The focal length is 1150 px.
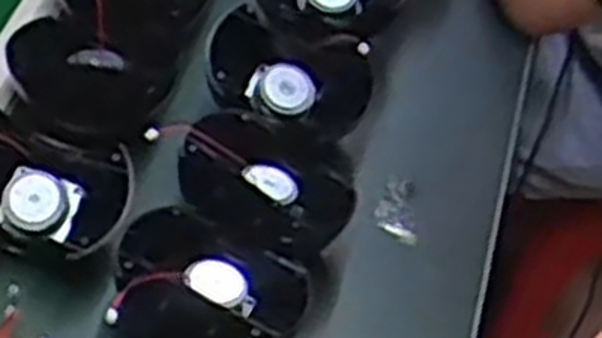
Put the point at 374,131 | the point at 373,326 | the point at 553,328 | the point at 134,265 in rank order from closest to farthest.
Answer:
the point at 134,265 < the point at 373,326 < the point at 374,131 < the point at 553,328

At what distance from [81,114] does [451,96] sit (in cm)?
31.8

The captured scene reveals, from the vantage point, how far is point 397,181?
0.919m

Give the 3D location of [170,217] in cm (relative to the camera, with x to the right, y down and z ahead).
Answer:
(-9.1, 3.3, 79.8)

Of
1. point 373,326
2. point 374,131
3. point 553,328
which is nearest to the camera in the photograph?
point 373,326

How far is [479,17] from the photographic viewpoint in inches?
40.82

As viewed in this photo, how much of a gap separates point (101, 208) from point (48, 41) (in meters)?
0.175

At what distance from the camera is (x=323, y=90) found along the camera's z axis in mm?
934

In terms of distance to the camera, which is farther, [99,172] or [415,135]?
[415,135]

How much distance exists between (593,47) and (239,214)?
19.79 inches

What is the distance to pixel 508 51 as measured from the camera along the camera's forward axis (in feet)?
3.397

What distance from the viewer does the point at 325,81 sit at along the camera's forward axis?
93.0 cm

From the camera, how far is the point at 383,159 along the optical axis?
924mm

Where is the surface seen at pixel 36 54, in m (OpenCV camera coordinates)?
(-0.201, -0.087, 0.868)

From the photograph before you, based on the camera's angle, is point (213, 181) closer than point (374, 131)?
Yes

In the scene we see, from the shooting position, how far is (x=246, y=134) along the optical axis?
0.861 meters

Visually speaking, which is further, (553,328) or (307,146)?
(553,328)

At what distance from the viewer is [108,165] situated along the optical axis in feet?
2.636

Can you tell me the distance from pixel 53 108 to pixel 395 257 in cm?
27.9

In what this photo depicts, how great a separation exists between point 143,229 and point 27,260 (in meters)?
0.090

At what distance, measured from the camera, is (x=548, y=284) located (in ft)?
4.640

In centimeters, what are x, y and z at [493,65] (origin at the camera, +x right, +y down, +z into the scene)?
(16.4, -8.9, 101.4)

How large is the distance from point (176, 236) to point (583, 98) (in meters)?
0.563
